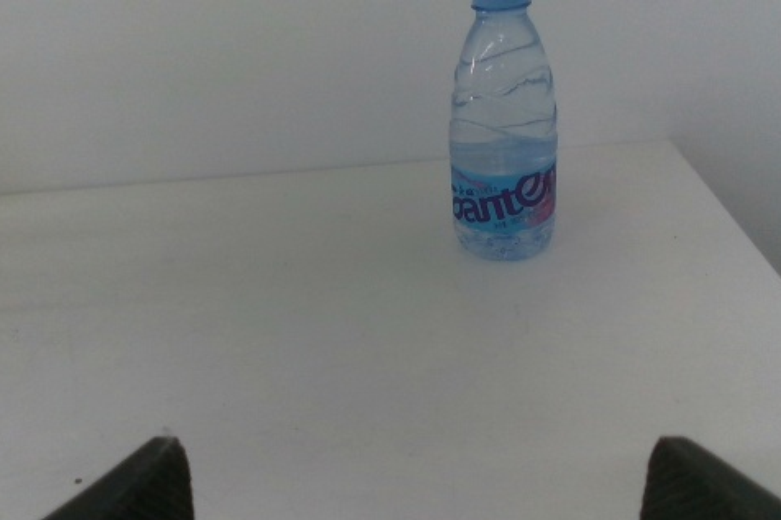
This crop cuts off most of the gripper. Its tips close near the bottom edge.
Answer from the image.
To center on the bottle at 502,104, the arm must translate right.
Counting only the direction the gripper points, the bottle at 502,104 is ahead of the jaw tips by 33.2 cm.
